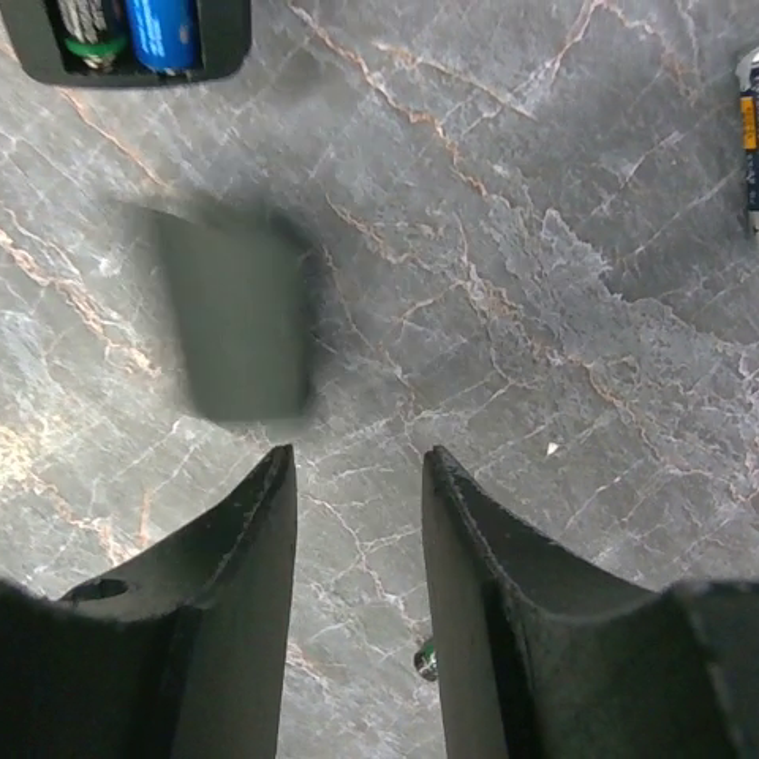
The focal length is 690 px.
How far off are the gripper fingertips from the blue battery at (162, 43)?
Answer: The blue battery at (162, 43) is 0.087 m away.
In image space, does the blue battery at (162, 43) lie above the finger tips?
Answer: Yes.
